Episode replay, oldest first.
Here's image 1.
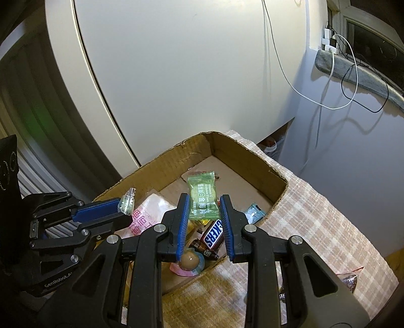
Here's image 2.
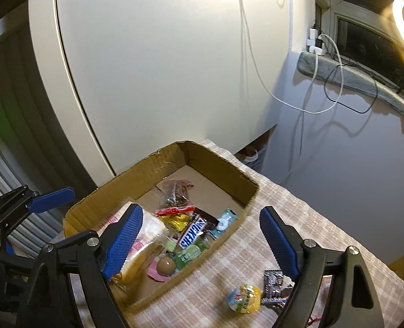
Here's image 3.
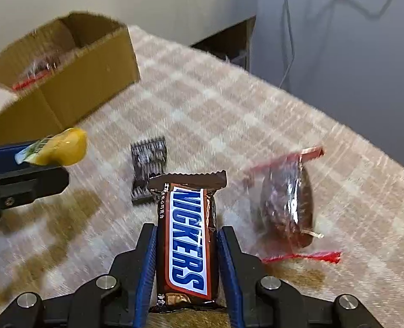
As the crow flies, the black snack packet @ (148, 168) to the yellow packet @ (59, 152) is sixty-nine millimetres.
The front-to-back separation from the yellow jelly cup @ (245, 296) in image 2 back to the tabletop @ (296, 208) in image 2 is ninety-six millimetres.
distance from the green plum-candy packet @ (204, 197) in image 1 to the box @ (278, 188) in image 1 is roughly one hundred eighteen millimetres
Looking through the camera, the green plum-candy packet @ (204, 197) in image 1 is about one hundred forty millimetres away.
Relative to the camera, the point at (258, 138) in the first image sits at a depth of four hundred ninety-three millimetres.
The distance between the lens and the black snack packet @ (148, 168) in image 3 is one hundred eighty-six millimetres.
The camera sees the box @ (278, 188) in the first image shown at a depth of one hundred ninety-seven millimetres.
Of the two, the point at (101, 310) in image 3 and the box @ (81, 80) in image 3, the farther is the box @ (81, 80) in image 3.
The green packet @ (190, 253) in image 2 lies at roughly one hundred ninety-eight millimetres from the camera.
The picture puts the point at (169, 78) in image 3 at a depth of two hundred fifty-nine millimetres.
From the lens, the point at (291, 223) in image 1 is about one hundred ninety-six millimetres away.
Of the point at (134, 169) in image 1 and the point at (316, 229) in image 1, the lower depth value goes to the point at (316, 229) in image 1.
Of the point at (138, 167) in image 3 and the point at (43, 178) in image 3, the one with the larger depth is the point at (138, 167) in image 3.
